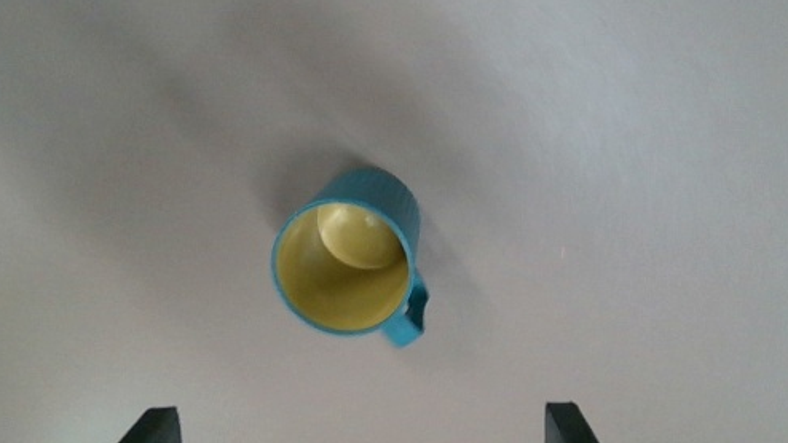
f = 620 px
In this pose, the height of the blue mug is 88 millimetres.
